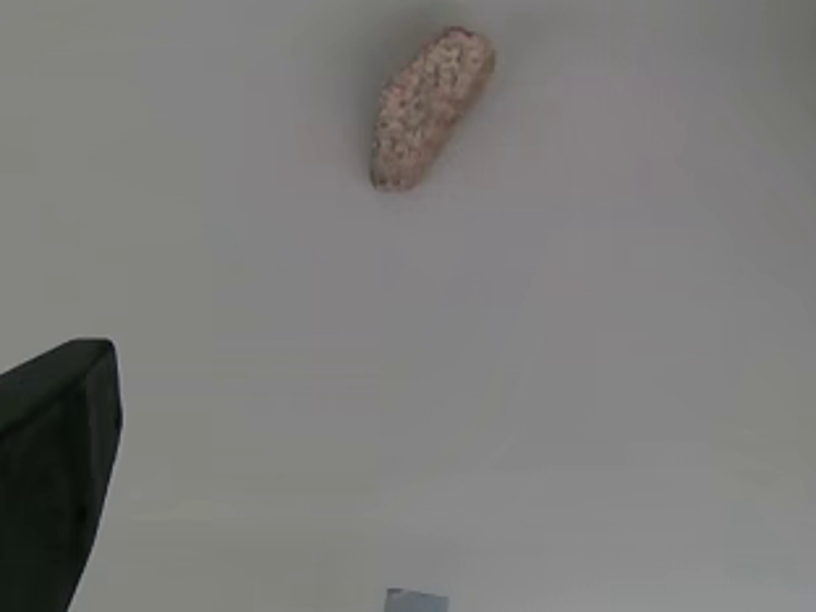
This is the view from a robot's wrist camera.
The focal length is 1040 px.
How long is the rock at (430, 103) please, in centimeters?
About 7 cm
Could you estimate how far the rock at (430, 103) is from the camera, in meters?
About 0.38 m
